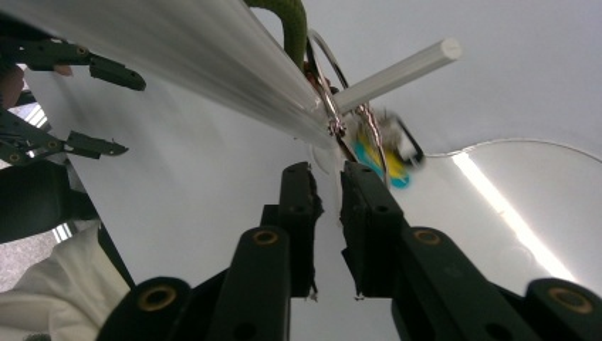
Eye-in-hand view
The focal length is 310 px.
closer one? the surface at (560, 256) / the surface at (163, 273)
the surface at (560, 256)

closer one? the surface at (531, 252) / the side peg located at (398, 71)
the side peg located at (398, 71)

closer one? the surface at (203, 23) / the surface at (541, 151)
the surface at (203, 23)

closer one? the surface at (161, 159) / the surface at (342, 26)
the surface at (342, 26)

distance from the surface at (203, 23) to the side peg located at (398, 71)? Use centimetres.
roughly 7.1 centimeters

